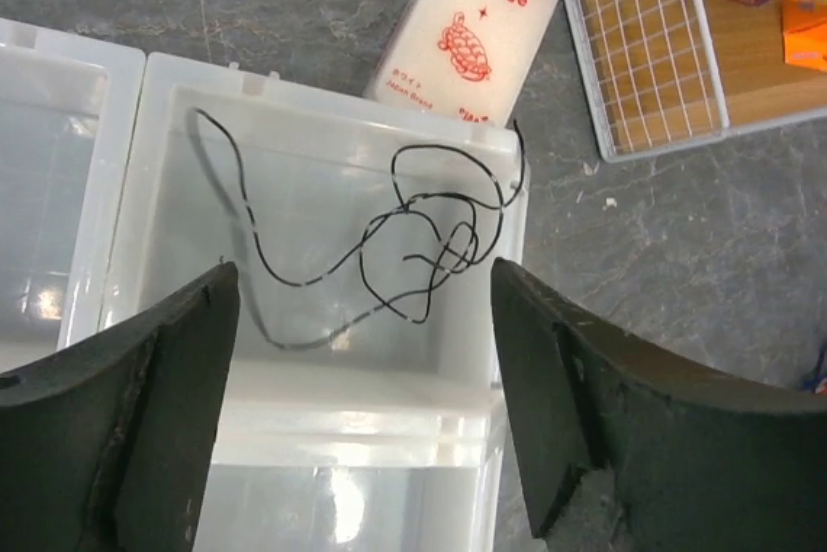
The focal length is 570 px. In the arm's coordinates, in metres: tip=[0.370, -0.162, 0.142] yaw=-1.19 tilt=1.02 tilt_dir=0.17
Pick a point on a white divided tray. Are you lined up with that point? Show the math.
White divided tray: pixel (16, 112)
Going straight down, the gripper lands at: (278, 276)
Gap right in the picture ~ -0.113 m
Gap up in the picture ~ 0.070 m
Picture right, in the arm's axes = (cos(yaw), sin(yaw)) = (cos(-1.19), sin(-1.19)) = (0.372, -0.928)
Picture up, in the arm's axes = (-sin(yaw), cos(yaw)) = (0.928, 0.372)
Move = gap right * picture right + gap up * picture up = -0.113 * (0.372, -0.928) + 0.070 * (0.928, 0.372) = (0.023, 0.131) m
New position = tip + move = (0.370, -0.162) + (0.023, 0.131) = (0.393, -0.031) m
Length of the move = sqrt(0.023**2 + 0.131**2) = 0.133 m
Lined up (within 0.02 m)? 0.133 >= 0.02, so no
